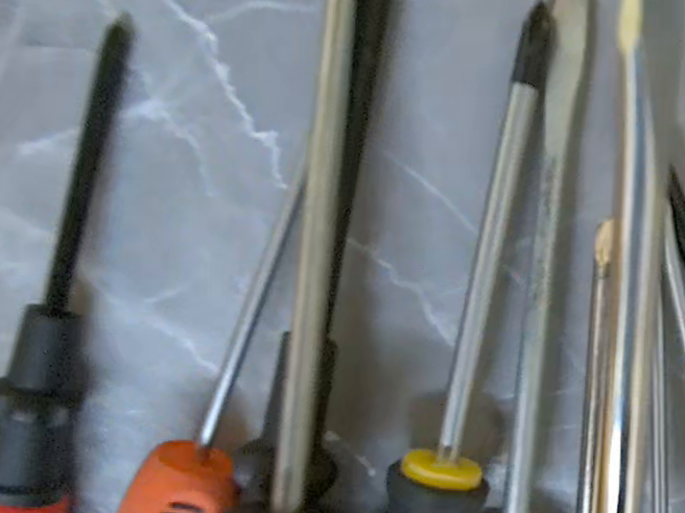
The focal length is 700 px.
Looking through the camera, pixel 517,164 is about 12.4 cm away.
Pixel 571,486 sits 12.5 cm from the camera.
Out of pixel 542,94 and pixel 142,63, the one further from the camera is pixel 142,63.
Pixel 219,490 sits 13.8 cm from the camera.
The distance from the camera to pixel 225,19 is 14.4 cm.
Pixel 658,285 has a depth from the camera of 11.5 cm.
